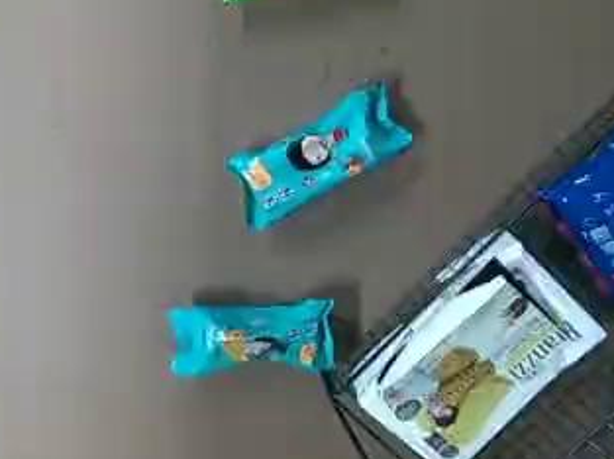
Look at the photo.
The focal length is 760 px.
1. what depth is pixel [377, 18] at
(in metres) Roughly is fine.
roughly 0.55 m
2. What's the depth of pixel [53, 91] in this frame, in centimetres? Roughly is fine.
roughly 54 cm
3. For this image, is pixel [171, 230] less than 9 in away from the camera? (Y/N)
N
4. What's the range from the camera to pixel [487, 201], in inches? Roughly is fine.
roughly 23 in
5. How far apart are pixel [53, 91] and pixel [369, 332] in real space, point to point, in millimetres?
roughly 300 mm
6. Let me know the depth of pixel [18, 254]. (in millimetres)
roughly 560 mm
